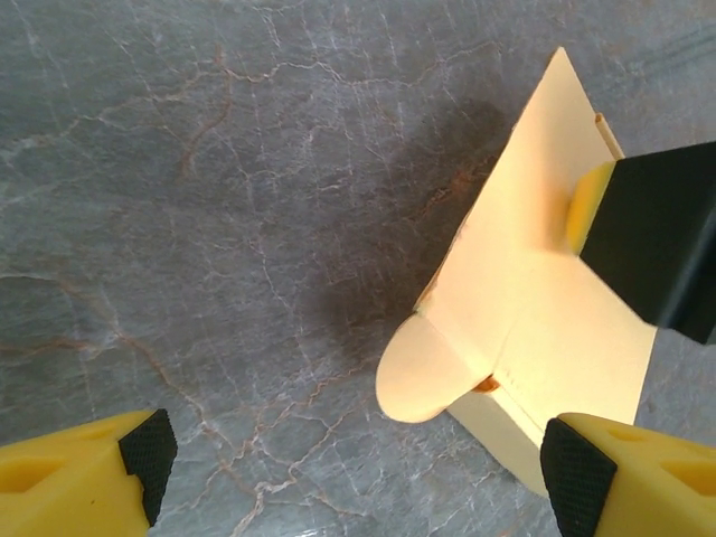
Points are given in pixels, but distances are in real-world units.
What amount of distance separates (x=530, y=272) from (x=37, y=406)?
0.16m

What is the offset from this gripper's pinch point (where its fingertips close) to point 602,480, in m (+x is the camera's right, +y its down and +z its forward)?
(0.040, 0.000, -0.022)

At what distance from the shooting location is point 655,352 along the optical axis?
0.32 m

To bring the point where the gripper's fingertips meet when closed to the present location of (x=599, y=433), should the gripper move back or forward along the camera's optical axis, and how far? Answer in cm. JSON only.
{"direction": "back", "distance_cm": 1.7}

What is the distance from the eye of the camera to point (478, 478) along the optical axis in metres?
0.20

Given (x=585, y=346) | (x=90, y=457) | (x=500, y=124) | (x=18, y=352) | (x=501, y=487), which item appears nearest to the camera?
(x=90, y=457)

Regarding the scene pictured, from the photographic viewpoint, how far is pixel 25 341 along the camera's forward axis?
4.17 inches

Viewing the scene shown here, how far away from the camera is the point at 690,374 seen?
362 mm

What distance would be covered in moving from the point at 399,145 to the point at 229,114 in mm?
74

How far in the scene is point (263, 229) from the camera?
0.477 ft

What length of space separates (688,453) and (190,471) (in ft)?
0.39

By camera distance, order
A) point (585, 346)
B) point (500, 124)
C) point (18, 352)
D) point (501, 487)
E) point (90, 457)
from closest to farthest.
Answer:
1. point (90, 457)
2. point (18, 352)
3. point (585, 346)
4. point (501, 487)
5. point (500, 124)

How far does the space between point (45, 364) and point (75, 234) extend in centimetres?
3.3

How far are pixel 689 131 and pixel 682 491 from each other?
0.47 meters

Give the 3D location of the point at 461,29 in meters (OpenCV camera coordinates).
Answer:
(0.054, -0.118, 0.216)

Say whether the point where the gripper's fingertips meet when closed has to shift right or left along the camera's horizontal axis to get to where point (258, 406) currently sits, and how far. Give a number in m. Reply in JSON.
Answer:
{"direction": "left", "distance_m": 0.031}

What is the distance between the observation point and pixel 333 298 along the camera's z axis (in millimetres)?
160

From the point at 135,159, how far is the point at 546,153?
148mm

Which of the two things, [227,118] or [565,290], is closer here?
[227,118]

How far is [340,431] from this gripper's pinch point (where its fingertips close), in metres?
0.07

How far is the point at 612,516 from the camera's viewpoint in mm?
69

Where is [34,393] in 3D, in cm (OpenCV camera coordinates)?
(-7.8, 3.0, 10.6)

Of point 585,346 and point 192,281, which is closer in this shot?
point 192,281

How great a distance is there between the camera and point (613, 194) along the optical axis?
150mm

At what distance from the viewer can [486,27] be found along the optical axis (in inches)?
8.97

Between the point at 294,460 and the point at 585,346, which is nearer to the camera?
the point at 294,460

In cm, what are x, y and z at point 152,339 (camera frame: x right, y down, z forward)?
(-5.6, 2.0, 12.3)
